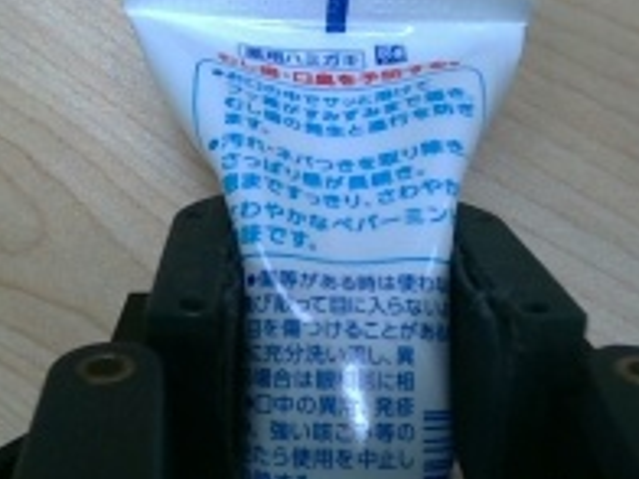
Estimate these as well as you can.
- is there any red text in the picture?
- yes, there's a red line
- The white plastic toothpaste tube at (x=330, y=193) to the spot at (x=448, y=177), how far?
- About 15 millimeters apart.
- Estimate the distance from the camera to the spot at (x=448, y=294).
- Maybe 88 millimeters.
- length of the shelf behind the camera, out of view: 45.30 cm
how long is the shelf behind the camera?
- the shelf is 45.30 cm long.
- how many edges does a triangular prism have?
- a triangular prism has 9 edges.
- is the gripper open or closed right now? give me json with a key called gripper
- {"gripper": "closed"}
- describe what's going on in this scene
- a black gripper is squeezing a shiny white tube between its two jaws. the tube is covered in blue japanese print with a bit of red near the top. behind it is a light wood-grain surface.
